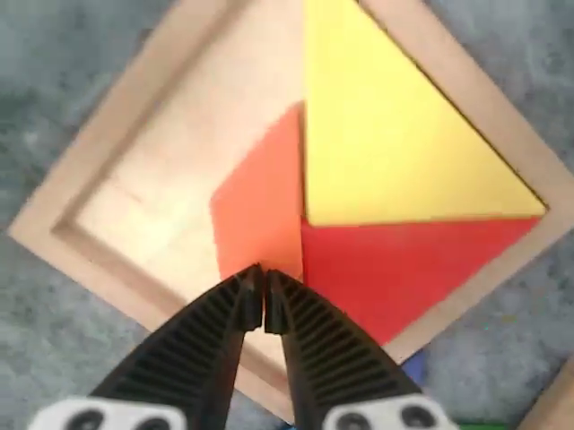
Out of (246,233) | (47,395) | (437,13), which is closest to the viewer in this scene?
(437,13)

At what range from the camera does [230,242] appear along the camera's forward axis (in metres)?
0.120

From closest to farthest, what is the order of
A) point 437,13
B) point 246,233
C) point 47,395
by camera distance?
1. point 437,13
2. point 246,233
3. point 47,395

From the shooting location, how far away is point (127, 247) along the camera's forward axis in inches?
4.72

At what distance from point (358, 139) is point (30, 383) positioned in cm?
13.7

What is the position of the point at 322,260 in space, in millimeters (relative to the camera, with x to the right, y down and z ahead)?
(12, 15, 119)

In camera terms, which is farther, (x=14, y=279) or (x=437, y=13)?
(x=14, y=279)

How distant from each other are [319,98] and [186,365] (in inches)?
2.69

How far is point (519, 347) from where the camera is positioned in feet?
0.450

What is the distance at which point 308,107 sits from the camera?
4.00 inches

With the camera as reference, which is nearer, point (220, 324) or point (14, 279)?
point (220, 324)

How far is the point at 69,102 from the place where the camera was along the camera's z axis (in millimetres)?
104

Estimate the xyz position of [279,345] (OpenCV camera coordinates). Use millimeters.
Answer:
(-1, 43, 130)

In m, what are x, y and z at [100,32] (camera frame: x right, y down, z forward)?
(-0.044, -0.043, 0.098)

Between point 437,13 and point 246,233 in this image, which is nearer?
point 437,13

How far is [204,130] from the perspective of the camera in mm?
107

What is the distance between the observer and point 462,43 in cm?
9.9

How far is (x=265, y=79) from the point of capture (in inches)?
4.01

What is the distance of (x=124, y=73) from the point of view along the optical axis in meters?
0.101

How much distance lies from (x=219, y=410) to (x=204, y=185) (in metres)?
0.057

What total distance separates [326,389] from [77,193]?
0.271ft

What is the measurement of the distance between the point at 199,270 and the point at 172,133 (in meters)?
0.041

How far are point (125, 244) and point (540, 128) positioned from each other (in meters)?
0.119
